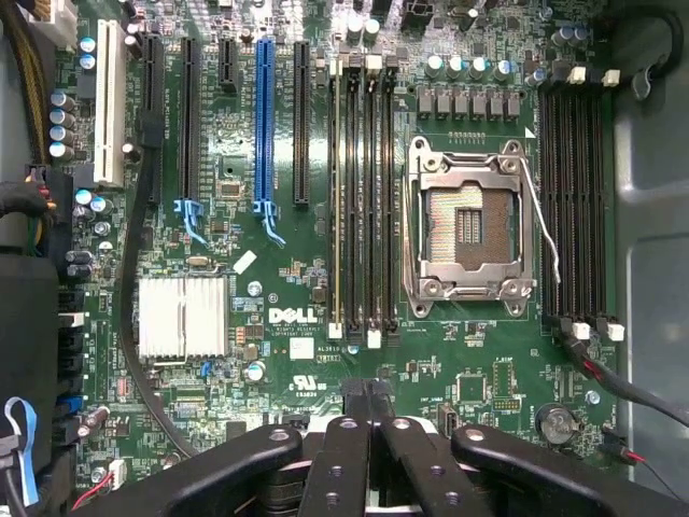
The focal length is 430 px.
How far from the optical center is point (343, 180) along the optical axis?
9.40 inches

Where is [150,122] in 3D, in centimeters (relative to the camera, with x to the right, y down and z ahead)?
(-9.7, -7.1, 21.1)

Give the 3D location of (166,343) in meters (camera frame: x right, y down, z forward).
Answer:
(-0.093, 0.042, 0.222)

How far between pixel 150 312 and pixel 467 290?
17.2 centimetres

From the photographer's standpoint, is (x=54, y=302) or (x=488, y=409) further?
(x=488, y=409)

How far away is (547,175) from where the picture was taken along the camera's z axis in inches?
9.72

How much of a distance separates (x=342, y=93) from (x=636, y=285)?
0.200 m

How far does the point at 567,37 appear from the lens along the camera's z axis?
24.6cm

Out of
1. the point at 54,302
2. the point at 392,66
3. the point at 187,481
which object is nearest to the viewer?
the point at 187,481

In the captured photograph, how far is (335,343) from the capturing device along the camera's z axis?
0.778 ft

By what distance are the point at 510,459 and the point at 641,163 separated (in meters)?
0.224

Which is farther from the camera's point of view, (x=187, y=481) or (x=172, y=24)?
(x=172, y=24)

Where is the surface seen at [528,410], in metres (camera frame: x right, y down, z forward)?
(0.107, 0.085, 0.244)

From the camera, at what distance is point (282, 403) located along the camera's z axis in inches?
9.20

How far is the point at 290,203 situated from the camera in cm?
23.8

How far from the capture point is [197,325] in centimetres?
22.2

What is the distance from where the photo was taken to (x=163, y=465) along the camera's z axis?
0.750 ft

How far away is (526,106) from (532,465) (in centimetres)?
22.2

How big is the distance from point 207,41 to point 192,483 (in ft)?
0.772

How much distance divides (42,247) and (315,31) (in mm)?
185

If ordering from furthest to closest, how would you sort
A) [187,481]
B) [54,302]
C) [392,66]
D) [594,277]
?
[594,277] > [392,66] > [54,302] > [187,481]

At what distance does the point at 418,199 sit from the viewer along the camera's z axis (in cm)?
24.1

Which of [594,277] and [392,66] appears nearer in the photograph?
[392,66]
